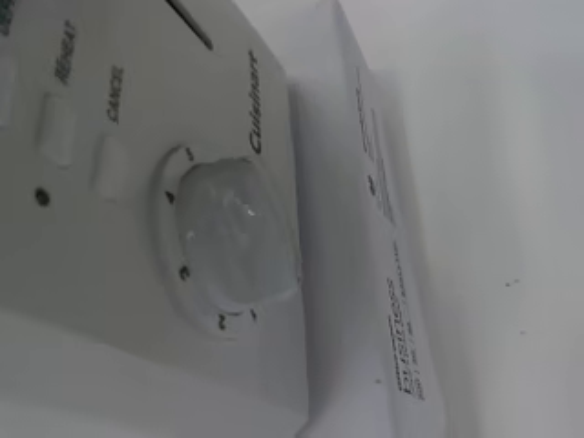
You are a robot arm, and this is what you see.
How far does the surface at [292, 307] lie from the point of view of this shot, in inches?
Depth: 7.0 in.
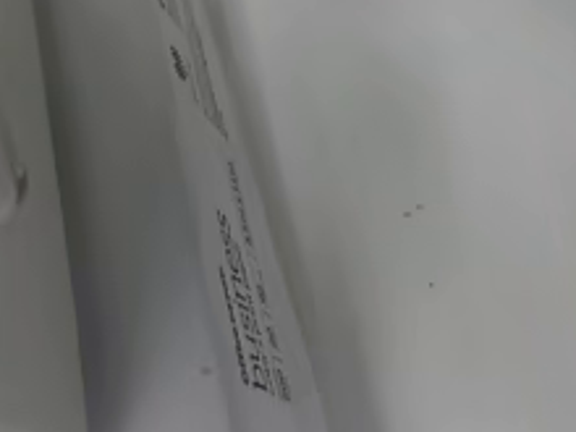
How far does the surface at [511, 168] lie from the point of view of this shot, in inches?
Depth: 7.7 in.
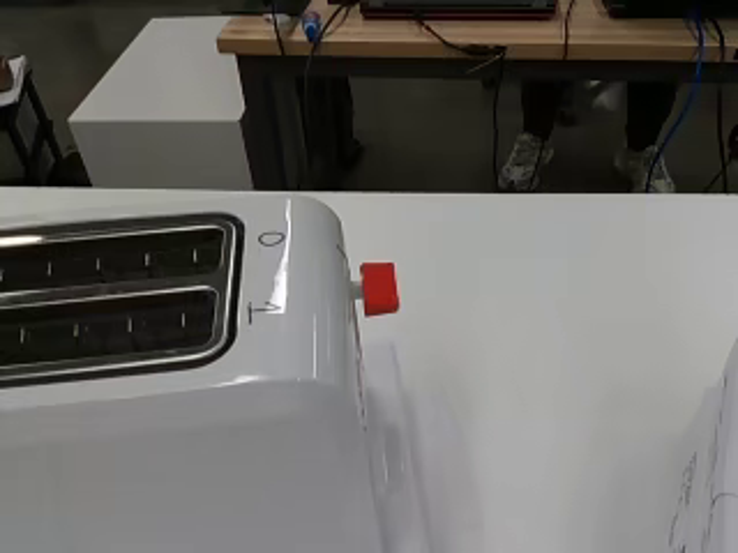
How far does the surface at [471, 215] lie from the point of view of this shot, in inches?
Depth: 28.8 in.
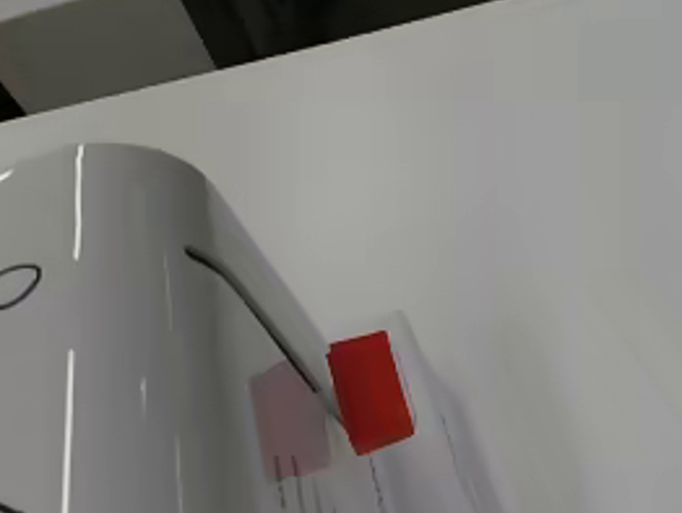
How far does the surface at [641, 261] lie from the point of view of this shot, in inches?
Depth: 15.3 in.
